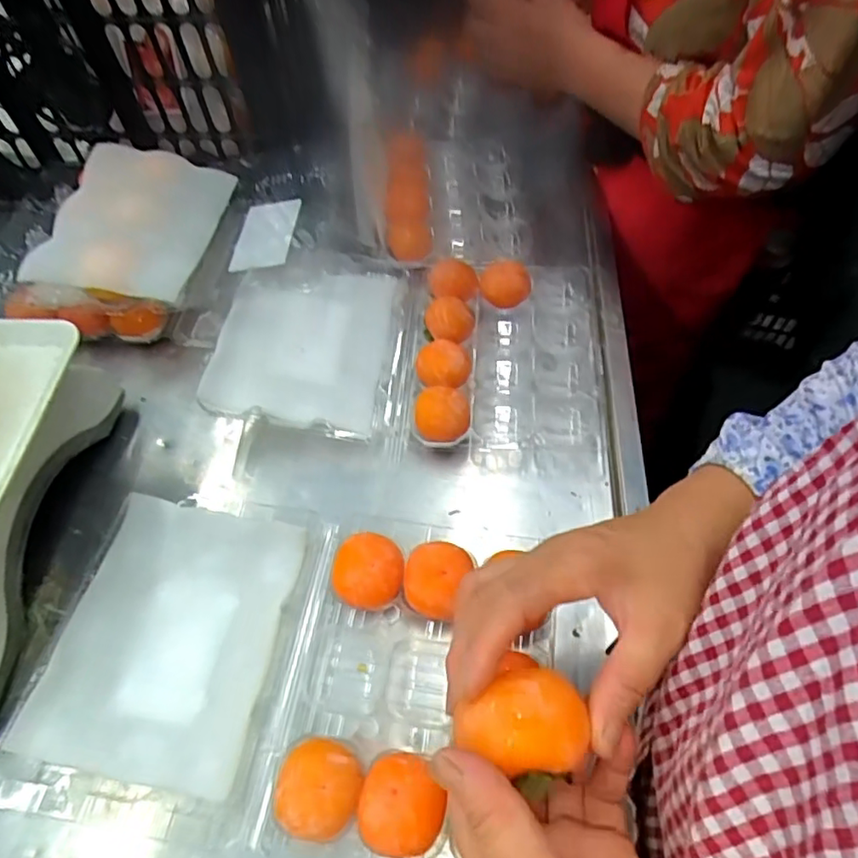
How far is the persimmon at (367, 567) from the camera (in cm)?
44.0
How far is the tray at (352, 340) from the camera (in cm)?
55.1
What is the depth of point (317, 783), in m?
0.34
